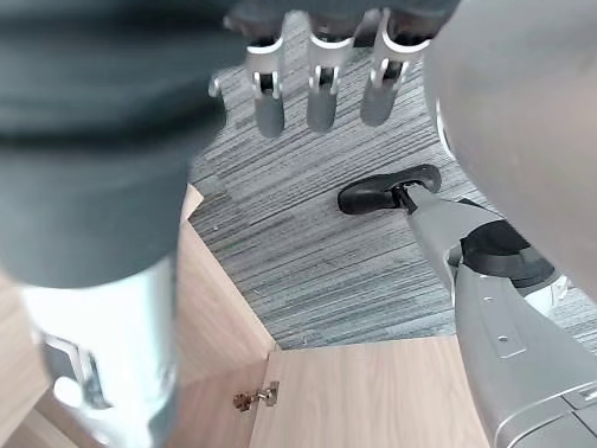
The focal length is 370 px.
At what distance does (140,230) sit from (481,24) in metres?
0.226

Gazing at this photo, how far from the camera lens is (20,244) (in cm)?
6.0

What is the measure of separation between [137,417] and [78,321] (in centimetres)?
4.7

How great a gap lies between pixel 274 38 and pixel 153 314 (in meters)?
0.104

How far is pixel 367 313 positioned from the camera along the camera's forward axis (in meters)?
0.821

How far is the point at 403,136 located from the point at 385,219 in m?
0.155

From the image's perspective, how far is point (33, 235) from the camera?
0.059m

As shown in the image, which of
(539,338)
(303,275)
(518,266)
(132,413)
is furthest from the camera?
(303,275)

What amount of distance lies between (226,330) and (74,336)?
73.5 centimetres

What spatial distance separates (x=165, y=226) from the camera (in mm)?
72

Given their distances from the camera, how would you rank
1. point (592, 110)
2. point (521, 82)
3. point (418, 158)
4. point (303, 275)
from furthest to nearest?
point (303, 275)
point (418, 158)
point (521, 82)
point (592, 110)

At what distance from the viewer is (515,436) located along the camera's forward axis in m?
0.241

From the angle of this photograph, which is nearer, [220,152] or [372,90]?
[372,90]

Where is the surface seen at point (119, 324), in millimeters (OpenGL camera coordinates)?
(-41, -23, -81)

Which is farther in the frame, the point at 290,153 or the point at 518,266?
the point at 290,153

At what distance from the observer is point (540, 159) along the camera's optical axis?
7.23 inches

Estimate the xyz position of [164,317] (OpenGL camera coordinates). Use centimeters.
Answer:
(-3.3, -2.3, -9.0)

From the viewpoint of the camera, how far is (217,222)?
2.452 feet

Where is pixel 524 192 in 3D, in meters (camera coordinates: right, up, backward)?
(0.109, 0.015, -0.200)

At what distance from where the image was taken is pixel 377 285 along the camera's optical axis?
0.787 metres

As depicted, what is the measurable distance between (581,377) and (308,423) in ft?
1.781

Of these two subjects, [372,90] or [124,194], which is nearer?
[124,194]

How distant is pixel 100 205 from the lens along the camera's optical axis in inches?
2.33
